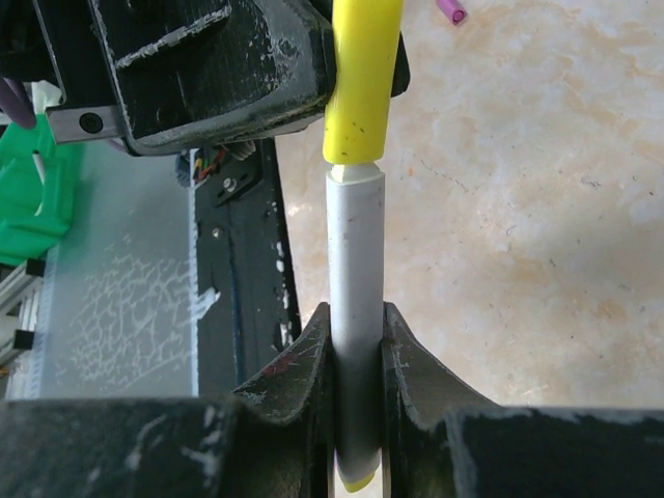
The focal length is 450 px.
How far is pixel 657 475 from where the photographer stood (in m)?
0.030

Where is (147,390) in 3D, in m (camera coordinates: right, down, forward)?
(-0.183, 0.141, 0.463)

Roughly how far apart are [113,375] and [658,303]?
1.709 feet

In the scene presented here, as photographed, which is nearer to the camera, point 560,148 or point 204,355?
point 560,148

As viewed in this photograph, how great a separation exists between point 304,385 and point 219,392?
1.103 feet

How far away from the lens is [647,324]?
0.202 metres

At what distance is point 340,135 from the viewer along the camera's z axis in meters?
0.086

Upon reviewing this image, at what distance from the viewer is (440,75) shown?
0.332m

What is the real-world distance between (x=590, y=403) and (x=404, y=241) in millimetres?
153

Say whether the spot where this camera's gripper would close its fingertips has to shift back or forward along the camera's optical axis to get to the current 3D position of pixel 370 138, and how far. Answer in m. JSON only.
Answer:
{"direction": "back", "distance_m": 0.062}

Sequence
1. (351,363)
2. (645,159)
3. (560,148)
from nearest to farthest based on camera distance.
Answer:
(351,363) < (645,159) < (560,148)

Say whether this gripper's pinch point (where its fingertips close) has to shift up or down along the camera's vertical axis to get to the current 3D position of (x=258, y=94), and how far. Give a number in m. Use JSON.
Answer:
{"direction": "up", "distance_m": 0.055}

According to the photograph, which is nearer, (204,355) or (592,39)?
(592,39)

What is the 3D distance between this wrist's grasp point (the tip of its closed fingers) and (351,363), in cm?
4.3

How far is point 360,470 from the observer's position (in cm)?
11.5

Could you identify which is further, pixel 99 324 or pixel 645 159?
pixel 99 324

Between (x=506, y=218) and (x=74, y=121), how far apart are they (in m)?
0.224

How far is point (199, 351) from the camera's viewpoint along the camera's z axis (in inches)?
16.73

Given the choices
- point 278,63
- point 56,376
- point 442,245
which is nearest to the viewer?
point 278,63

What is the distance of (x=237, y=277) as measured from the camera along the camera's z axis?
423 mm

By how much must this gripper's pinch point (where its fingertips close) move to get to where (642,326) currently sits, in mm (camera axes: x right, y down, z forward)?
(141, 16, 55)

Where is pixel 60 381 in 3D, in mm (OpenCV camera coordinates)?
(-344, 169, 600)

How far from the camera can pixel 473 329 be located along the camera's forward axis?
26.1 centimetres

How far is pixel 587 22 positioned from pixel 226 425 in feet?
1.060

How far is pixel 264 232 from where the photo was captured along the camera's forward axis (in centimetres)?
41.7

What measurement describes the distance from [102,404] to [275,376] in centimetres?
5.2

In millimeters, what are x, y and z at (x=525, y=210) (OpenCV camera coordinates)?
(116, -23, 260)
